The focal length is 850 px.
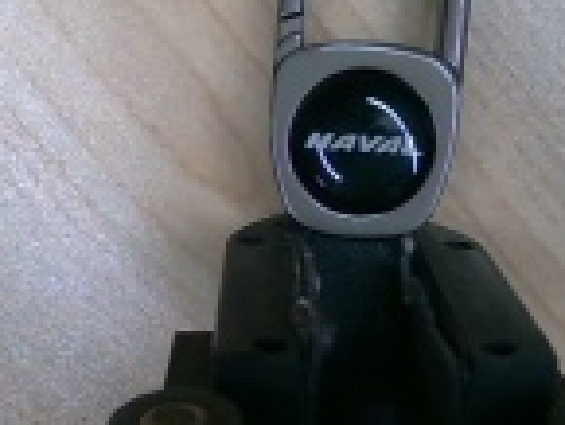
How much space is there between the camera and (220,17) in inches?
3.97

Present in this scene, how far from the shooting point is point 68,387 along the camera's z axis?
109 millimetres

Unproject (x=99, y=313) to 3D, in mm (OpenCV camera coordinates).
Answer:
(-23, 13, 107)

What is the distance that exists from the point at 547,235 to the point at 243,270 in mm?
45

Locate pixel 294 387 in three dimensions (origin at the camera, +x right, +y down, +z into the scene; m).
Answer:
(0.001, 0.015, 0.073)

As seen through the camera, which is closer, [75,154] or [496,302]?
[496,302]

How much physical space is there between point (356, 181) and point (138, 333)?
0.134ft

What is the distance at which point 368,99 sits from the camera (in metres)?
0.08

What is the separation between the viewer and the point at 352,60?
0.08m

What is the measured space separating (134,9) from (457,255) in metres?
0.05

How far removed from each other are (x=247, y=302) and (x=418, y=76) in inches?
1.03

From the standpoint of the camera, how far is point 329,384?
3.43 inches

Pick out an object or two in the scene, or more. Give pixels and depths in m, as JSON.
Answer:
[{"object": "grey key clip", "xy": [372, 87], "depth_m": 0.079}]

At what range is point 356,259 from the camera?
87 mm

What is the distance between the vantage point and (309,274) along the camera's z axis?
0.09m

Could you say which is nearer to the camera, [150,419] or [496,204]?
[150,419]

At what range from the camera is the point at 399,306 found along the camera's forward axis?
86 millimetres

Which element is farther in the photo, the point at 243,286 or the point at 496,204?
the point at 496,204
